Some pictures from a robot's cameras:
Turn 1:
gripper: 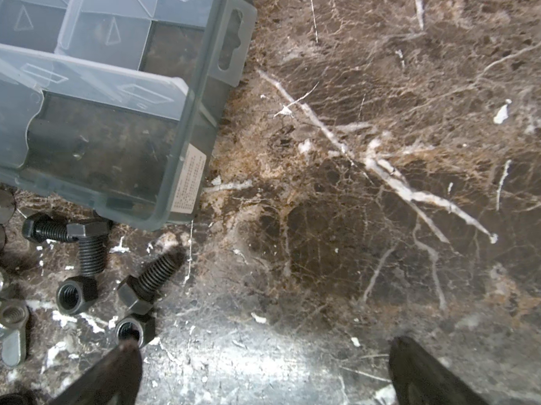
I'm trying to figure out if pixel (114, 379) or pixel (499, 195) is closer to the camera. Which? Pixel (114, 379).
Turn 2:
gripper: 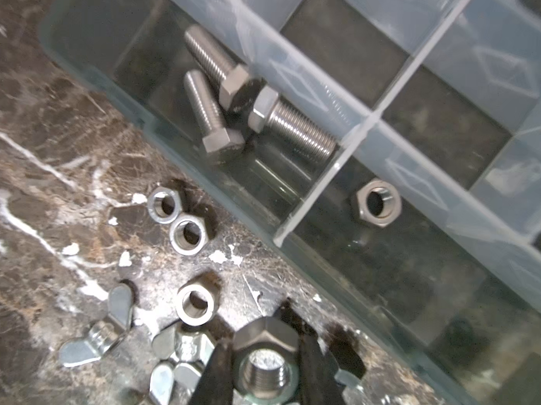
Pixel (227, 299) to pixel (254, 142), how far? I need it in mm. 96 mm.
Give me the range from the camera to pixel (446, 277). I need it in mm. 158 mm.
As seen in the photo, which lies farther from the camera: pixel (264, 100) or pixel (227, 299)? Pixel (227, 299).
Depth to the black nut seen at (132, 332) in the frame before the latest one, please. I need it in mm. 167 mm.
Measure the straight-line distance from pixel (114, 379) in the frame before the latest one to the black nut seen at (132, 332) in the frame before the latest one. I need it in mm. 100 mm.
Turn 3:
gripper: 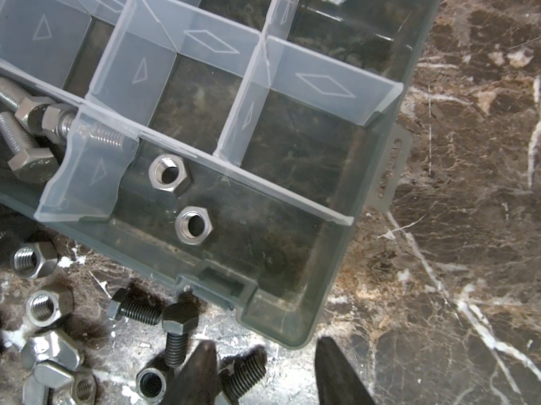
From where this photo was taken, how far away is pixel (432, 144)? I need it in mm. 180 mm.
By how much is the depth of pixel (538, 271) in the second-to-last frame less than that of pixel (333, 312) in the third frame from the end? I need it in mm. 47 mm.
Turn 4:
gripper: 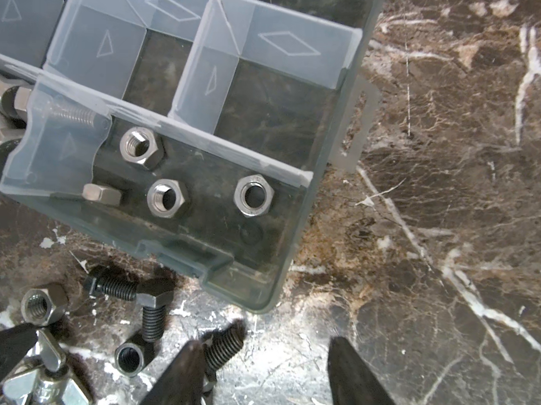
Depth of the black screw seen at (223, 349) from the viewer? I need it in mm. 160 mm.
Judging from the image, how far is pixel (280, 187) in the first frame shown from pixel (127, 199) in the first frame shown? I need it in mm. 108 mm.
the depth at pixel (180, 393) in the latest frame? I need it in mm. 73 mm.
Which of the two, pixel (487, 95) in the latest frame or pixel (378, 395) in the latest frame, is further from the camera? Pixel (487, 95) in the latest frame.
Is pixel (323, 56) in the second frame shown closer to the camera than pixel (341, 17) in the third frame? Yep.
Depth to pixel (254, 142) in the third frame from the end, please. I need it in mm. 164 mm.
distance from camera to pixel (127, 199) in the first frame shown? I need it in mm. 182 mm.
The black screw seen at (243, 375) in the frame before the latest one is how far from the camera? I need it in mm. 164 mm.
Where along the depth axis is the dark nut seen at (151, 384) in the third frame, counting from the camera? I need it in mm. 172 mm.
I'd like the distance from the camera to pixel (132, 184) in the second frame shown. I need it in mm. 172 mm.
